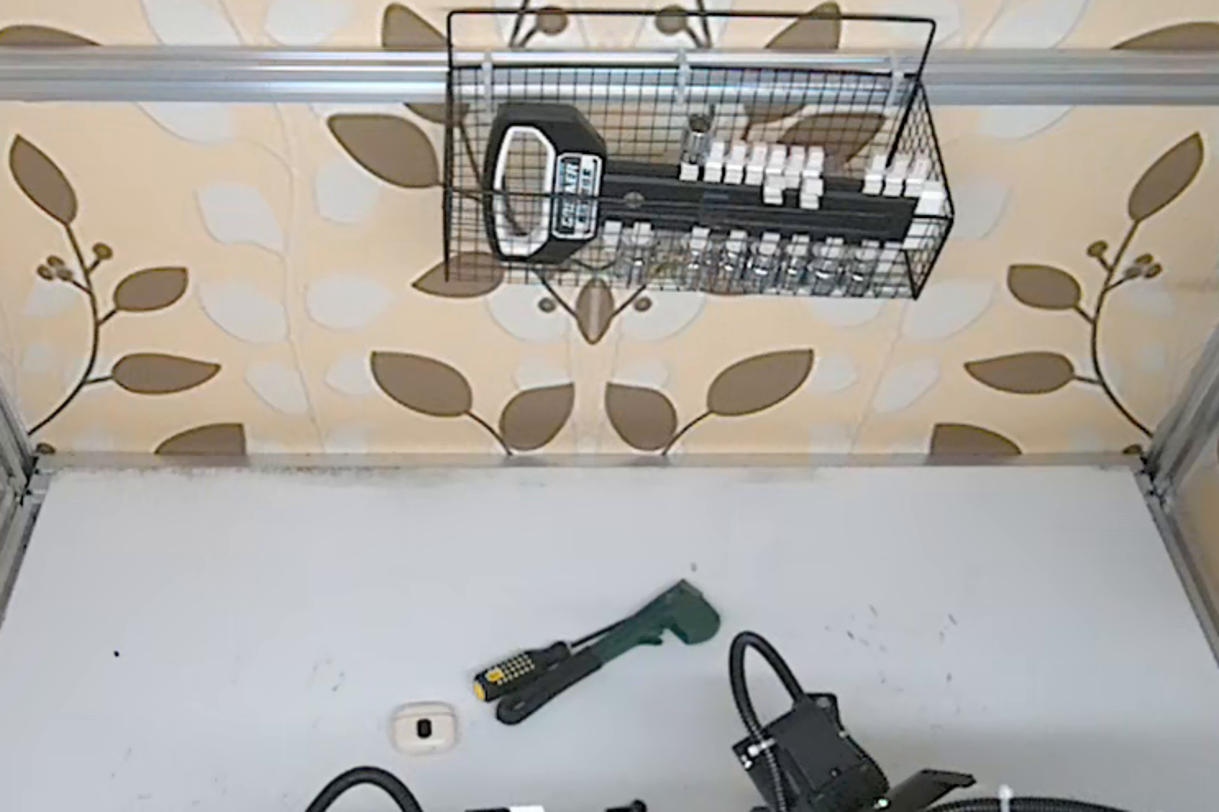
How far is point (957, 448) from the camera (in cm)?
125.2
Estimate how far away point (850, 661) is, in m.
1.09
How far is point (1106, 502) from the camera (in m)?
1.20
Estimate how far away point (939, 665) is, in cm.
108.5
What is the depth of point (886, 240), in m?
0.87
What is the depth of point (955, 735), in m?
1.04
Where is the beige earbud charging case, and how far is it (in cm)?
(415, 729), 100.4 cm
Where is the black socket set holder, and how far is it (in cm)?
(553, 189), 84.9 cm
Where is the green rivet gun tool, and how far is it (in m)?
(520, 683), 1.041 m
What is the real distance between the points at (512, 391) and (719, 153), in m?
0.41
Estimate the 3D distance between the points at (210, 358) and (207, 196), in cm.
18.0
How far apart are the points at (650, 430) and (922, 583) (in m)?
0.31
